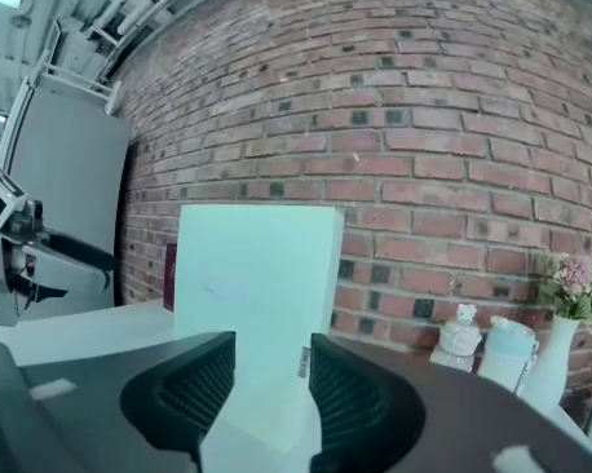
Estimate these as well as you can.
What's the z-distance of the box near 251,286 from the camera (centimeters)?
21.5 centimeters
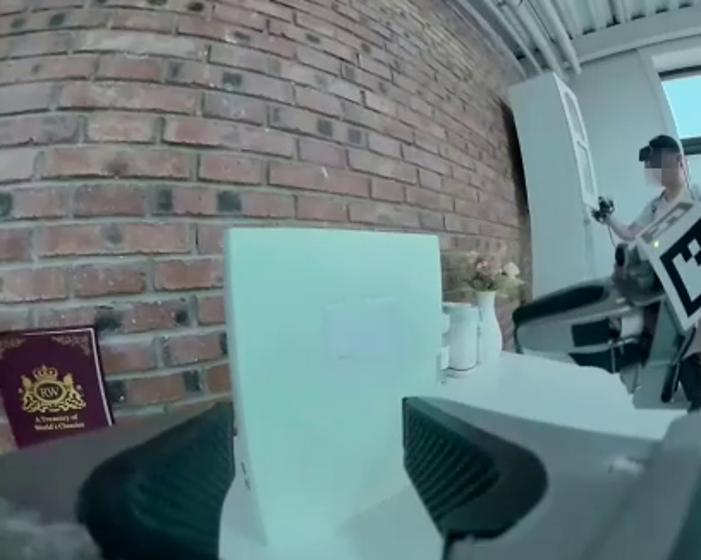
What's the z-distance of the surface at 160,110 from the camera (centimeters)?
29.7 centimeters
